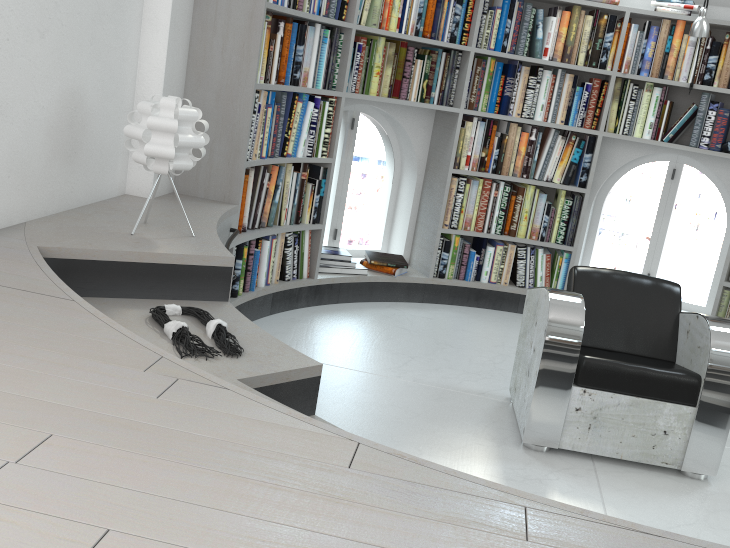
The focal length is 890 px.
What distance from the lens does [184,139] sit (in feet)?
10.7

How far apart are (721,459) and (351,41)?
290 centimetres

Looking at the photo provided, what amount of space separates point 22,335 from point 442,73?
3.92 metres

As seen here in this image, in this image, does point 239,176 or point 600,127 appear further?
point 600,127

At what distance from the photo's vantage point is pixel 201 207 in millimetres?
4118

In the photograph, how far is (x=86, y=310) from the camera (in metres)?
2.39

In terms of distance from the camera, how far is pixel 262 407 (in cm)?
194

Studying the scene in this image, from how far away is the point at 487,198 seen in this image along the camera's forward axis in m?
5.82

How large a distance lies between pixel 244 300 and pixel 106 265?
166 cm

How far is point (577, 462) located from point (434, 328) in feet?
5.73

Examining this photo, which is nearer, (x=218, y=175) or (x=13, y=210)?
(x=13, y=210)

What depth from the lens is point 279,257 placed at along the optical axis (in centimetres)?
501

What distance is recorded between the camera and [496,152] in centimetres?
576

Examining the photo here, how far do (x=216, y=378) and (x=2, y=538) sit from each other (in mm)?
796

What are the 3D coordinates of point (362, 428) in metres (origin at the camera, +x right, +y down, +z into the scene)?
(-0.01, 0.64, 3.67)

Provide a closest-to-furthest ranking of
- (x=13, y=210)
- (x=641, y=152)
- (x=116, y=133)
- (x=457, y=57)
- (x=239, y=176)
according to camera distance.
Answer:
(x=13, y=210), (x=116, y=133), (x=239, y=176), (x=457, y=57), (x=641, y=152)

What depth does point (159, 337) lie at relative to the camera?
110 inches

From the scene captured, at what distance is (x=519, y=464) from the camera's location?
11.7 ft

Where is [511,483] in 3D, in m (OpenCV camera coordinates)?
(0.56, 0.80, 3.39)

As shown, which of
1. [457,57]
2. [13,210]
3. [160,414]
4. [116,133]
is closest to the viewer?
[160,414]

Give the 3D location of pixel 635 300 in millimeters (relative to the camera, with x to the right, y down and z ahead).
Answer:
(1245, 122, 4086)

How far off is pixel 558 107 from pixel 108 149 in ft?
10.2

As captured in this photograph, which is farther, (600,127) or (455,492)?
(600,127)
